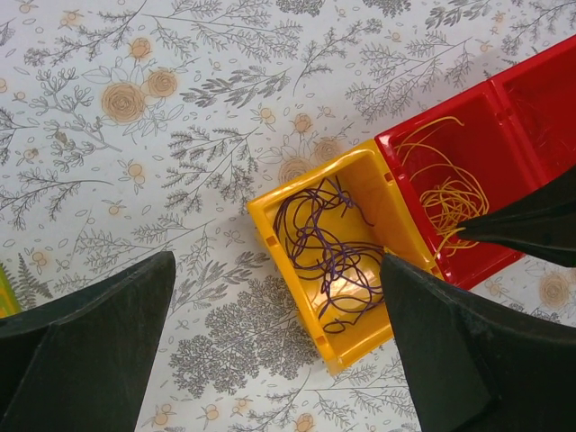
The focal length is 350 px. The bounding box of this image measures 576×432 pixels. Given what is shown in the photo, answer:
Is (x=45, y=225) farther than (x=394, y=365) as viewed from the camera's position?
No

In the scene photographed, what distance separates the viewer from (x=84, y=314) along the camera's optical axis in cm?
8.2

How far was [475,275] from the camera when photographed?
337mm

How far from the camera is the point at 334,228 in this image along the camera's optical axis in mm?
360

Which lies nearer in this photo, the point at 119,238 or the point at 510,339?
the point at 510,339

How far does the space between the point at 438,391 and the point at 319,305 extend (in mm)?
262

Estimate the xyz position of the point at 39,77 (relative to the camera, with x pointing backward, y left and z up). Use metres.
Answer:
(-0.323, 0.224, 0.131)

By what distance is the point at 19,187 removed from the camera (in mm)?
318

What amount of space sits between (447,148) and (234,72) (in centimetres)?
23.8

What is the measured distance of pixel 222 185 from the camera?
0.347 m

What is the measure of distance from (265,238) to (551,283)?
1.164 feet

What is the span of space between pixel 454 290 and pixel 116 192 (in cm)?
31.1

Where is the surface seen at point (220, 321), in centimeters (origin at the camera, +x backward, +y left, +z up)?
(-34.3, 5.9, -10.0)

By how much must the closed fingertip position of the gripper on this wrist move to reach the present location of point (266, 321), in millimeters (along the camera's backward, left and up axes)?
(-201, 13, -84)

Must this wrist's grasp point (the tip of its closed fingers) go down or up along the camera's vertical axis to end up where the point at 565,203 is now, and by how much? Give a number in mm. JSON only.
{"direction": "up", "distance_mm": 27}

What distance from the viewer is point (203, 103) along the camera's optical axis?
0.346m

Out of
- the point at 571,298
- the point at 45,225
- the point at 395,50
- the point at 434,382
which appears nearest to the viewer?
the point at 434,382

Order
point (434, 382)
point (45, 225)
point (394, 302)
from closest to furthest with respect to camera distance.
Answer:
point (434, 382), point (394, 302), point (45, 225)

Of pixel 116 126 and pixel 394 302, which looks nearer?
pixel 394 302

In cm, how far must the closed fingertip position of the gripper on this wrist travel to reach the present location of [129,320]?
6.3

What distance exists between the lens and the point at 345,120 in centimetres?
36.9

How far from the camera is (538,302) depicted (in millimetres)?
400

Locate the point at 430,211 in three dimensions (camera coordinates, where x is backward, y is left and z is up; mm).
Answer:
(-359, -153, 7)

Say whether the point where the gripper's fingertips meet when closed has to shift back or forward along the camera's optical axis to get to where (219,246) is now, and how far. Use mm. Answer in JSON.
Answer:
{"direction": "forward", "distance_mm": 196}

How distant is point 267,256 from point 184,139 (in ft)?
0.461

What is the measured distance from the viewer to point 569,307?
40.6 centimetres

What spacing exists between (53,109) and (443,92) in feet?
1.307
